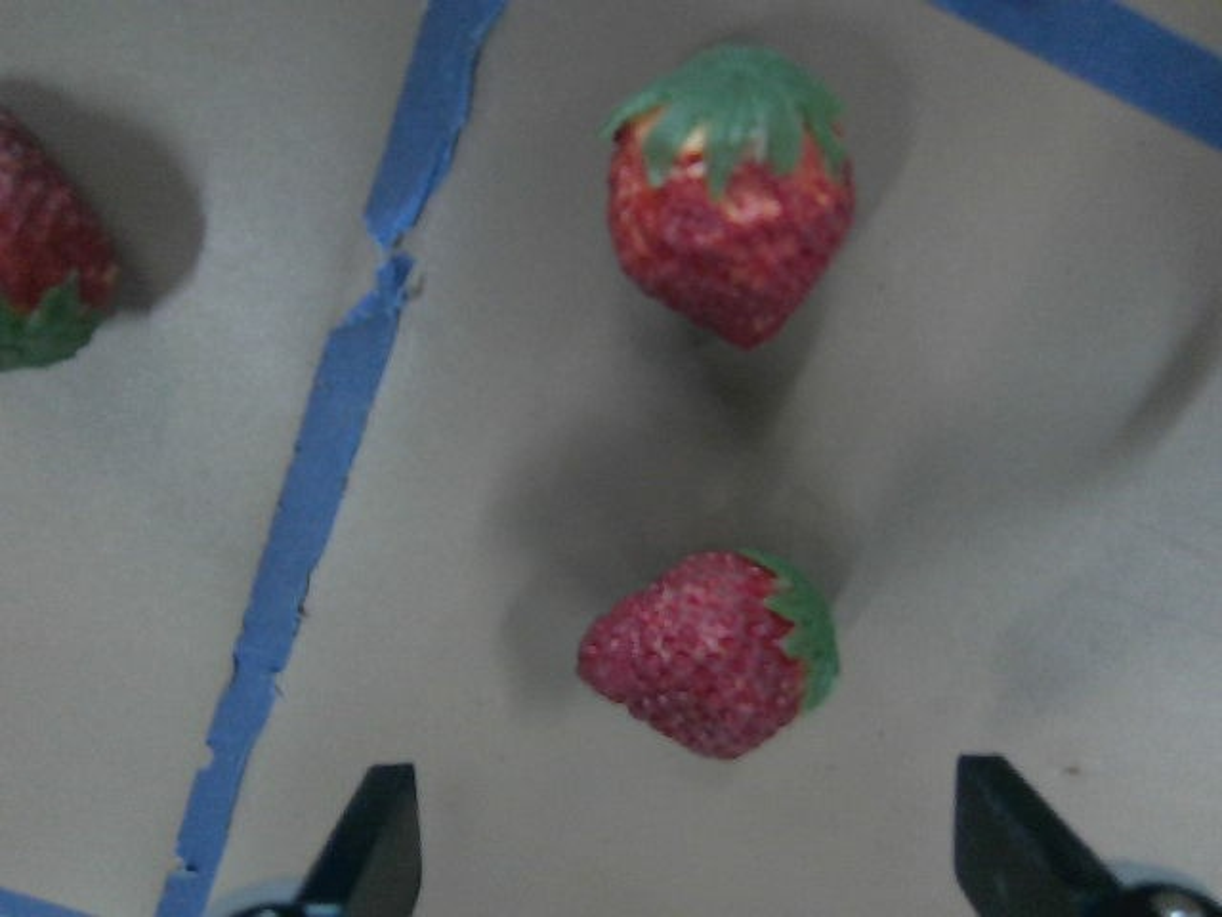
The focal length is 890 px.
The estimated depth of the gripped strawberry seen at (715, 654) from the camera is 5 in.
